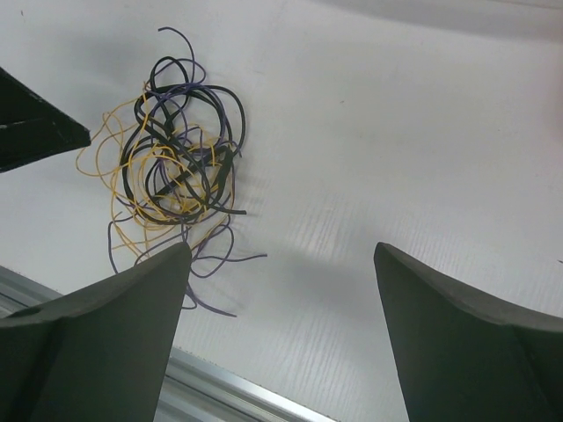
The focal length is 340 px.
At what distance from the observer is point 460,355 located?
79mm

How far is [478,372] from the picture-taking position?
71 mm

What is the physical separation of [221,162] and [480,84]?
0.783 feet

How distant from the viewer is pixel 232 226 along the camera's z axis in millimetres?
319

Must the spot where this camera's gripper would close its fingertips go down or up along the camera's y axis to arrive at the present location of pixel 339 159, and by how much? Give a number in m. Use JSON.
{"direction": "up", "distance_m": 0.063}

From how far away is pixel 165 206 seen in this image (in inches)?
13.07

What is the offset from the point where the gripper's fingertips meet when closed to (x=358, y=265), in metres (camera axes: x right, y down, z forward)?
(0.064, 0.030, 0.145)

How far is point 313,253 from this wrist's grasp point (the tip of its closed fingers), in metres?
0.157

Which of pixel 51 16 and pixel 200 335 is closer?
pixel 200 335

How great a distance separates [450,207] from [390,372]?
0.146 meters

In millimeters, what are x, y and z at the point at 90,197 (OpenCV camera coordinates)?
(-201, -13, 350)

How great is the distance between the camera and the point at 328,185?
0.307 m

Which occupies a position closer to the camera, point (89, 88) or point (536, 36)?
point (536, 36)

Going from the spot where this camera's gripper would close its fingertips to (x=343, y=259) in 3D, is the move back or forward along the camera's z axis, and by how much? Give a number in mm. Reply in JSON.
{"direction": "forward", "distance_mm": 148}

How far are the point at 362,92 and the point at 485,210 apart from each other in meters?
0.146

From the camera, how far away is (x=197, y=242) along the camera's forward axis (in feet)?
1.061

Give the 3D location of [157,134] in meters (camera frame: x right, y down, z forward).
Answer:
(-0.121, -0.071, 0.324)

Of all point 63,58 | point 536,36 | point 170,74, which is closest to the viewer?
point 536,36

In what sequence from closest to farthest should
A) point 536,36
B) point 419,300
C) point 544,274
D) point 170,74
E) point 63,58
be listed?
point 419,300, point 544,274, point 536,36, point 170,74, point 63,58

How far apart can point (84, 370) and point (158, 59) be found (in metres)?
0.350

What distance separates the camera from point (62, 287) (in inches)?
13.62

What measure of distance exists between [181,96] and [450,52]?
255mm

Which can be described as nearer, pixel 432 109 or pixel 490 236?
pixel 490 236

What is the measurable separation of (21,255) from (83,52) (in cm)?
22.8

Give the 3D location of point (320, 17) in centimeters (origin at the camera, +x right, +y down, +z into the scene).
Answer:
(3.3, -18.4, 32.8)

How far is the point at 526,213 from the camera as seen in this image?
27.6cm

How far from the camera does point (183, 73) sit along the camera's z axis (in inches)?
13.53
